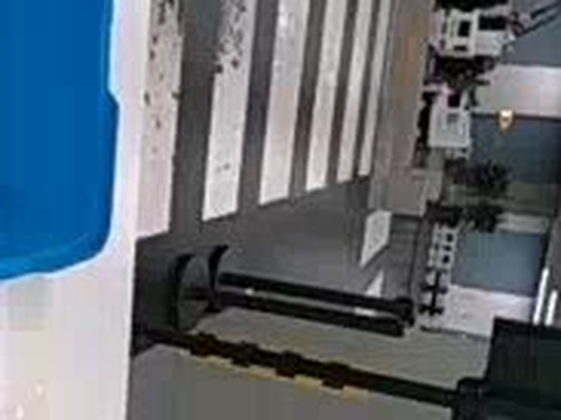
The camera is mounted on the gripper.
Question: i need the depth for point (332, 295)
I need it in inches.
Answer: 112.7 inches.

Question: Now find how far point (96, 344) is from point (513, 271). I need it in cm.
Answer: approx 1312.7 centimetres

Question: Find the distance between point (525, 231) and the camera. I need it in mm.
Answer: Maybe 12728 millimetres.

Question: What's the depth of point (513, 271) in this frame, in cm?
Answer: 1293.1 centimetres, roughly.

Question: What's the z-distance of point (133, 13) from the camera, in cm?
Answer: Point (133, 13) sits about 64.3 centimetres away.

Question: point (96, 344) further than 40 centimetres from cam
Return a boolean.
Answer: True

